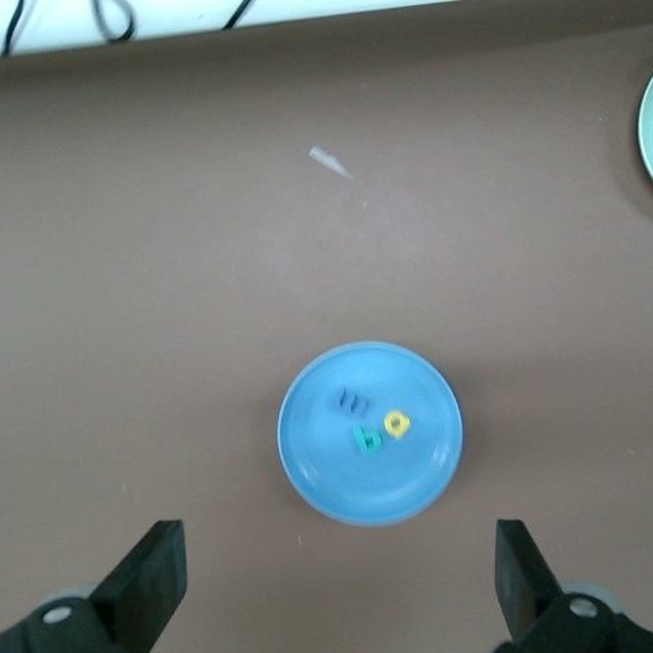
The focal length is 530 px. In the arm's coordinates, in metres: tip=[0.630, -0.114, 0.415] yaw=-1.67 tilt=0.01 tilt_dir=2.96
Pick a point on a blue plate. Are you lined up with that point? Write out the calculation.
Blue plate: at (385, 490)
Going straight down, the gripper lands at: (366, 353)
Error right in the picture ≈ 0.017 m
Error up in the picture ≈ -0.154 m
Picture right, in the arm's axes = (cos(yaw), sin(yaw)) = (cos(-1.67), sin(-1.67)) = (-0.099, -0.995)
Picture up, in the arm's axes = (-sin(yaw), cos(yaw)) = (0.995, -0.099)
Move = error right * picture right + error up * picture up = 0.017 * (-0.099, -0.995) + (-0.154) * (0.995, -0.099) = (-0.155, -0.002) m
Goal = tip + move = (0.630, -0.114) + (-0.155, -0.002) = (0.475, -0.116) m
Length of the move = sqrt((-0.155)^2 + (-0.002)^2) = 0.155 m
Lined up (within 0.02 m)? 0.155 >= 0.02, so no
